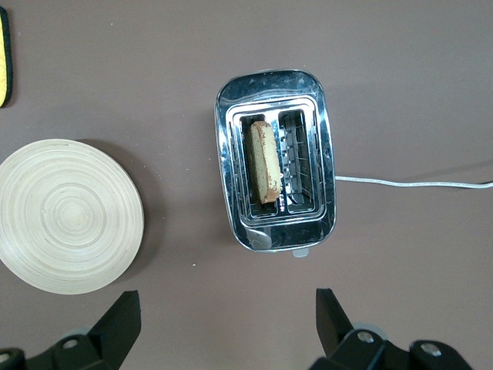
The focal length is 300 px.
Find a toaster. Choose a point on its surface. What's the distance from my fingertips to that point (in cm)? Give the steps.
Where the fingertips would meet: pixel (228, 294), depth ≈ 16.4 cm
Toaster: pixel (299, 227), depth ≈ 42.1 cm
Forward = object depth − fingertip depth = 42.1 − 16.4 = 25.7 cm
Right of the fingertips ≈ 8.3 cm
Down from the fingertips ≈ -0.1 cm
Distance = √(forward² + right² + down²) = √(25.7² + 8.3² + (-0.1)²) = 27.0 cm
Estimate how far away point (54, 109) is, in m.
0.58
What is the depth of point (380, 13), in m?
0.55
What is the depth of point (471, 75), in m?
0.56
